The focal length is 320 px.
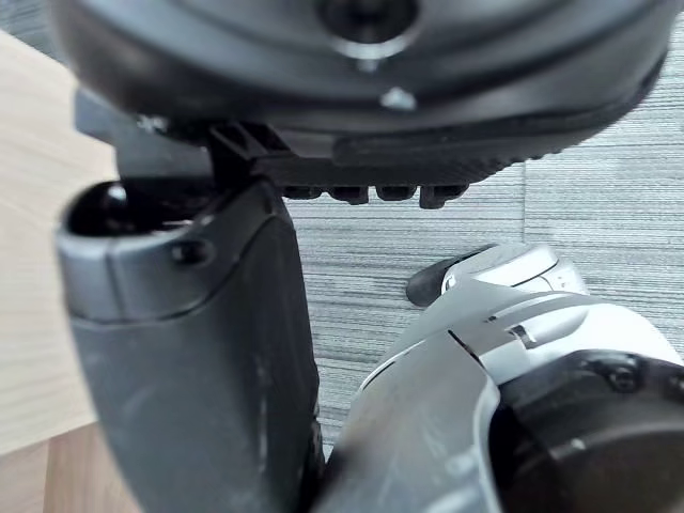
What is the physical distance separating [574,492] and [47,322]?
0.494 meters

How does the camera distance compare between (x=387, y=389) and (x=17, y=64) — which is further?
(x=17, y=64)

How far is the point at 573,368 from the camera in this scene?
0.230 feet

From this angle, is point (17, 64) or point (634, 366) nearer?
point (634, 366)

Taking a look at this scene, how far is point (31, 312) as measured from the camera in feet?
1.148

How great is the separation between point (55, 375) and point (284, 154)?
488 mm

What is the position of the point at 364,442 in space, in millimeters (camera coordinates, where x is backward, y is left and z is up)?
(-67, -3, -37)

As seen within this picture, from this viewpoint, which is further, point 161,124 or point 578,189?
point 578,189

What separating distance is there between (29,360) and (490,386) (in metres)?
0.483

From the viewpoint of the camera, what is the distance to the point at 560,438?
0.082 metres

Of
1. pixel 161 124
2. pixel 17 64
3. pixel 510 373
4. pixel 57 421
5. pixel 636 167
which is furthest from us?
pixel 636 167

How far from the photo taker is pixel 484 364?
73 millimetres

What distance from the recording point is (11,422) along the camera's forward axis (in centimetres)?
33.5

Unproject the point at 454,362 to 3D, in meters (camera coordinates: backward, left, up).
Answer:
(-0.077, -0.025, -0.024)

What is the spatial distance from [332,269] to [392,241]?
0.137 metres

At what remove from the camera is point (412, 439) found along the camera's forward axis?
0.059m

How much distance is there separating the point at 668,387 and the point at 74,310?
128 mm

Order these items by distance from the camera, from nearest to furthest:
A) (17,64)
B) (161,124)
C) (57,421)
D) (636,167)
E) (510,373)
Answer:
(161,124) < (510,373) < (17,64) < (57,421) < (636,167)

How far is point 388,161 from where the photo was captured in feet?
0.207

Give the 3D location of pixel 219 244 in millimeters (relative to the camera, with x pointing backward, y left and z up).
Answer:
(-45, 18, 2)

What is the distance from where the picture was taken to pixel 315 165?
0.073m

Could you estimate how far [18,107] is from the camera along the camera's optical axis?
1.062ft

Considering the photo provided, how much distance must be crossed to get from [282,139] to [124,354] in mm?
39
